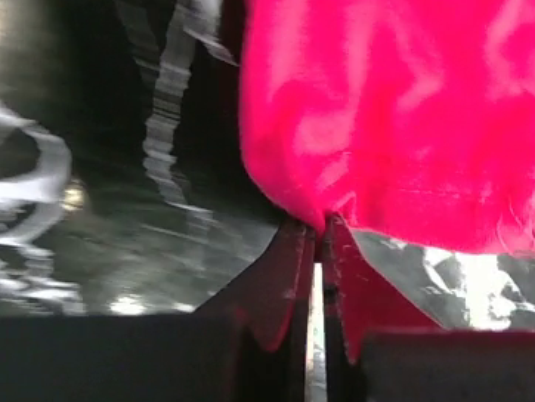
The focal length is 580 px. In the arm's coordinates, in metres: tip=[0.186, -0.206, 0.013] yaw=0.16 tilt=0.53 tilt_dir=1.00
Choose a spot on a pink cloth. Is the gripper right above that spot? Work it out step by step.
Pink cloth: pixel (523, 5)
Where the gripper would land: (317, 224)
Gap right in the picture ≈ 0.050 m
Gap up in the picture ≈ 0.056 m
Picture right, in the arm's axes = (cos(yaw), sin(yaw)) = (cos(0.16), sin(0.16)) = (0.987, 0.159)
Picture up, in the arm's axes = (-sin(yaw), cos(yaw)) = (-0.159, 0.987)
Move = gap right × picture right + gap up × picture up = 0.050 × (0.987, 0.159) + 0.056 × (-0.159, 0.987) = (0.040, 0.063) m
Target = tip + move = (0.186, -0.206) + (0.040, 0.063) = (0.226, -0.143) m
Length of the move = √(0.040² + 0.063²) = 0.075 m
Lined up (within 0.02 m)? 0.075 ≥ 0.02, so no
